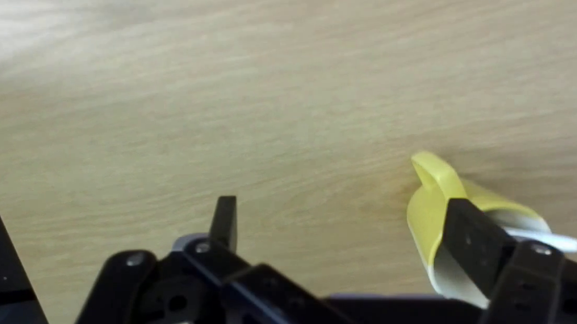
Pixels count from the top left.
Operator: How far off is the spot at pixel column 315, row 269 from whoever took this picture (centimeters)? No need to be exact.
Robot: ~44 centimetres
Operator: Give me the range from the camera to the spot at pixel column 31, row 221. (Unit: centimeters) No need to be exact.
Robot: ~41 centimetres
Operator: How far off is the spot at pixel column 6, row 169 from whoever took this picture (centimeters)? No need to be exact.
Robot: ~39 centimetres
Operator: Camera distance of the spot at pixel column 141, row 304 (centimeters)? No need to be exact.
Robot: ~10 centimetres
